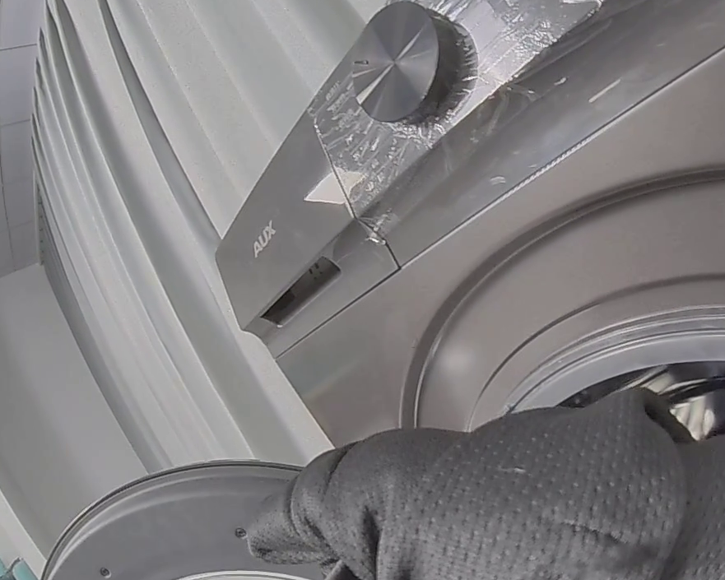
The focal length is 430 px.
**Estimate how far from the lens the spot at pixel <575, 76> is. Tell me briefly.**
0.154 meters.

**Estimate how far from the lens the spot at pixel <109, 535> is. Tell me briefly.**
0.290 meters.

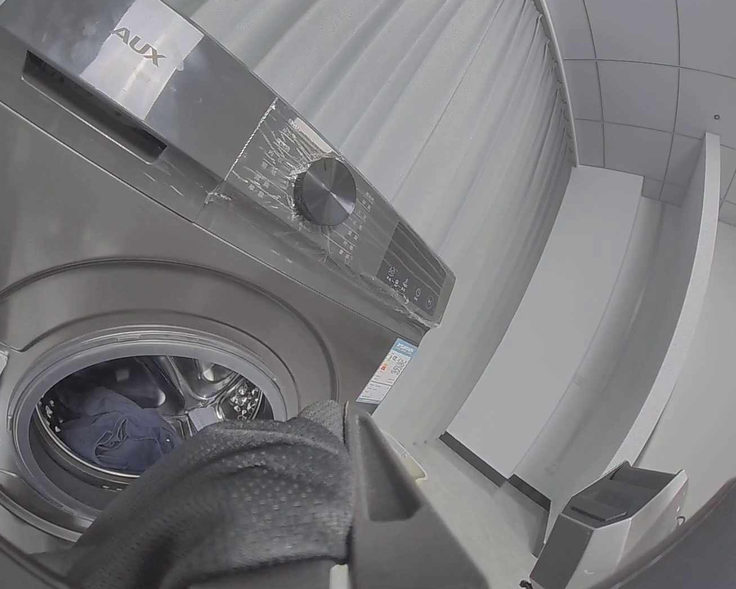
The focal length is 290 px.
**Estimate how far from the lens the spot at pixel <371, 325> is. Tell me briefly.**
0.368 meters.

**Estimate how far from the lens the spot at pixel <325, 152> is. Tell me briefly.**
0.239 meters.

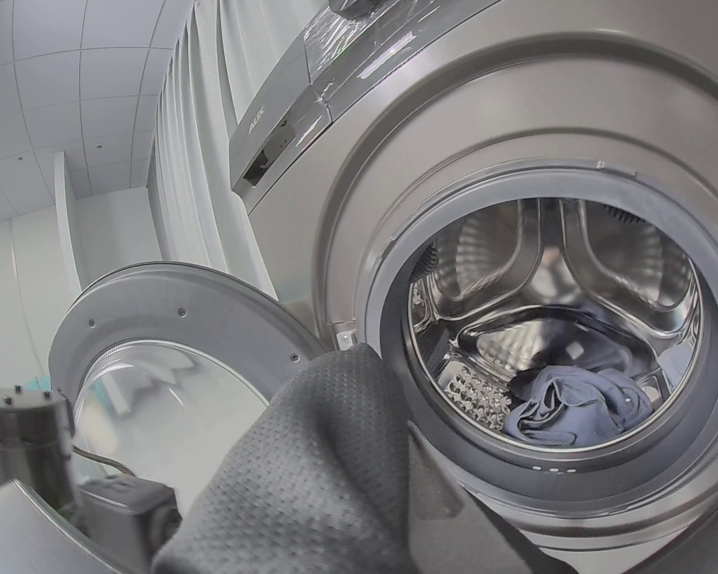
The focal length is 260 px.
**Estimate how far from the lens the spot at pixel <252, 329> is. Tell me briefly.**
0.260 meters.

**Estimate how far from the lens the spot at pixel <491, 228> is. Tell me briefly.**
0.418 meters.

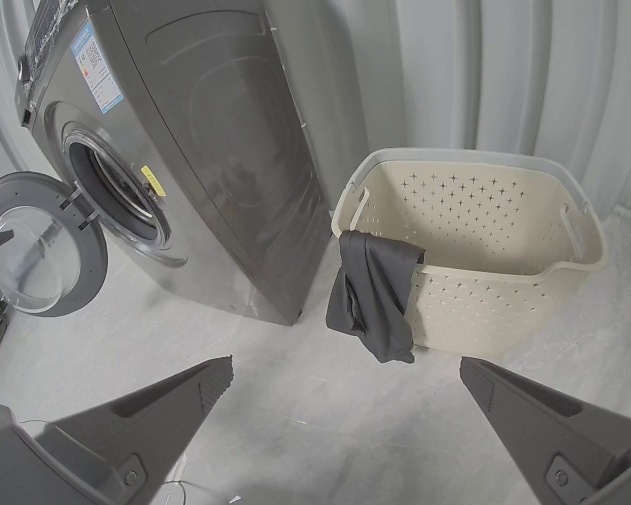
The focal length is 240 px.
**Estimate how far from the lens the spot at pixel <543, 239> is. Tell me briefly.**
0.354 meters.

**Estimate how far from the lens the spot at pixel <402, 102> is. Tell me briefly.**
0.578 meters.

